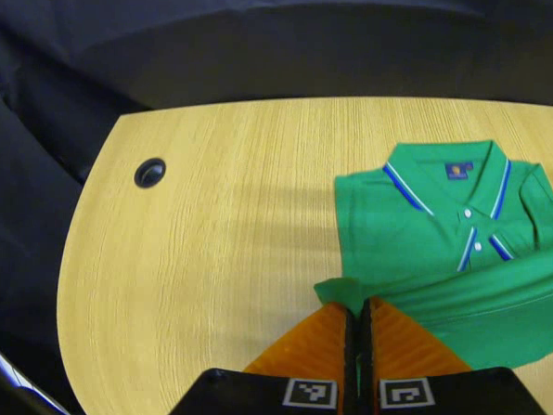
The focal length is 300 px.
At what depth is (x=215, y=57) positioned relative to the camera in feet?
1.139

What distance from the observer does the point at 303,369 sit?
9.1 cm

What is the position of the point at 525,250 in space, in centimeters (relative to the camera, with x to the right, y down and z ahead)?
(26.9, 6.3, 24.1)

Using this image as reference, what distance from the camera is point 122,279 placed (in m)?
0.338

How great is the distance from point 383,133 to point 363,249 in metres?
0.193

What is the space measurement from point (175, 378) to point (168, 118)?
44.4cm

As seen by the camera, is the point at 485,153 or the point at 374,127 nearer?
the point at 485,153

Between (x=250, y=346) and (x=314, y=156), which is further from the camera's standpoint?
(x=314, y=156)

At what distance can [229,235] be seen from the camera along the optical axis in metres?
0.346

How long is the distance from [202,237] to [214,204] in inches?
1.97

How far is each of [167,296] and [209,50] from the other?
34.2 cm

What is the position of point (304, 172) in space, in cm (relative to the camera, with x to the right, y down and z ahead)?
(3.5, -5.0, 37.1)

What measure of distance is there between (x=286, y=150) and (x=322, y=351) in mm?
328

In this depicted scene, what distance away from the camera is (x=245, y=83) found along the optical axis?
39.7 centimetres

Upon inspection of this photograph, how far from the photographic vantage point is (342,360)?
94mm

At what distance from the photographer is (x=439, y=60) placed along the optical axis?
11.81 inches

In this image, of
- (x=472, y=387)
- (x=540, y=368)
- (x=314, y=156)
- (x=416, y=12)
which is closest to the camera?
(x=472, y=387)

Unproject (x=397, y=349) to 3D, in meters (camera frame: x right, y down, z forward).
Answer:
(0.042, 0.064, 0.096)

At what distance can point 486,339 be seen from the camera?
0.649ft

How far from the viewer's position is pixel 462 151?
0.321 metres

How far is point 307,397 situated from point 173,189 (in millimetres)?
375

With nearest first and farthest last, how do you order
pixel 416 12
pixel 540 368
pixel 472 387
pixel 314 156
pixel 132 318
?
pixel 472 387 → pixel 540 368 → pixel 416 12 → pixel 132 318 → pixel 314 156

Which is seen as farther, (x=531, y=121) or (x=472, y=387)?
(x=531, y=121)
